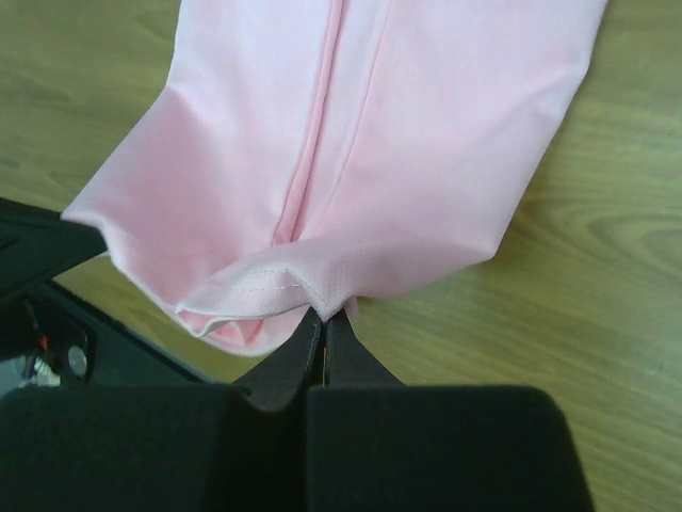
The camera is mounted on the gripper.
Which of point (x=18, y=54) or point (x=491, y=54) is the shorter distance from the camera?
point (x=491, y=54)
How far from the camera would you say point (x=95, y=294) is, in cm? No need to be exact.
approximately 38cm
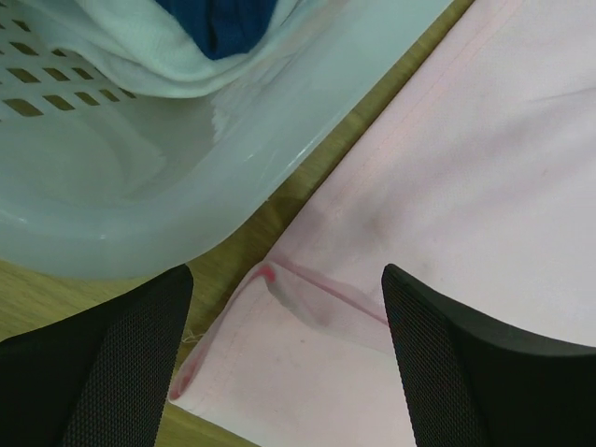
Which of point (x=188, y=177) or point (x=339, y=355) is the shorter distance from the camera?
point (x=188, y=177)
How far from the camera would you say point (x=484, y=176) is, in cm? No need to be exact.
approximately 19cm
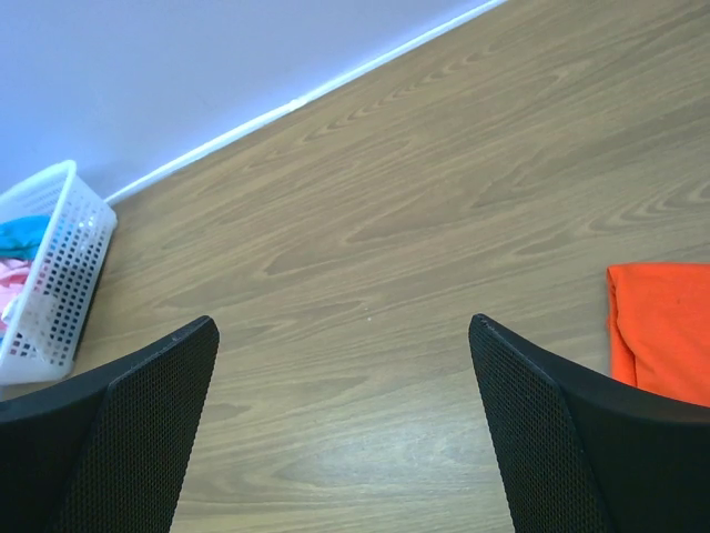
Which of point (x=606, y=383) or point (x=432, y=281) is the shorter distance from the camera?
point (x=606, y=383)
How far from the camera would you say point (x=391, y=282) is, in cm? No need to be exact.
approximately 41cm
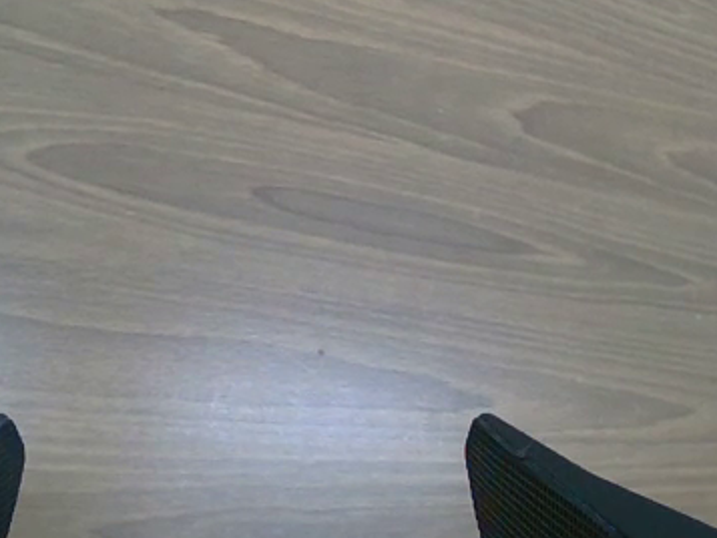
Which of point (x=649, y=304) or point (x=280, y=472) is the shorter distance from the camera?
point (x=280, y=472)
How far from the camera would you say point (x=705, y=368) is, in cm? No need to be exact.
approximately 45cm
